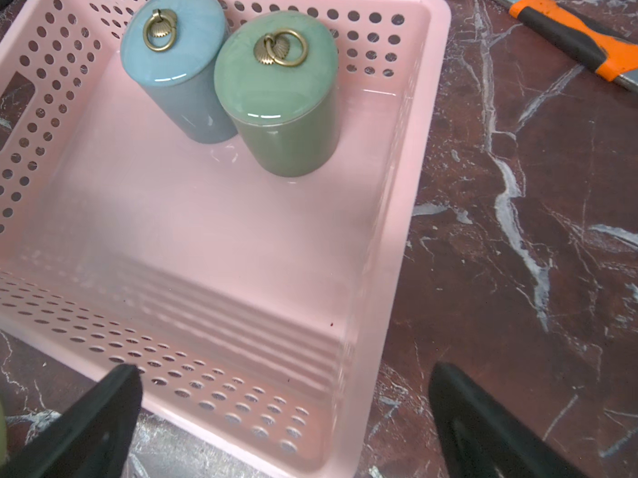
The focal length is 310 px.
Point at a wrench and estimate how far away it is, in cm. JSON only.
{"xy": [595, 45], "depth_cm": 23.0}
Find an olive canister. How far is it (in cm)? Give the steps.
Pixel: (277, 67)
Opposite edges: (217, 94), (335, 93)
Apparent size = √((335 − 217)² + (94 − 93)²) = 118 px
Actual size ≈ 7.3 cm
Distance from the camera = focal length × actual size ÷ apparent size = 310 × 7.3 ÷ 118 = 19.2 cm
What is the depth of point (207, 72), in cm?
21.1
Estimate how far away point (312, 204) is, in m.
0.25
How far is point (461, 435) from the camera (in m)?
0.08
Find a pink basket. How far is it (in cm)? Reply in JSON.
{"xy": [119, 239], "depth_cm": 27.3}
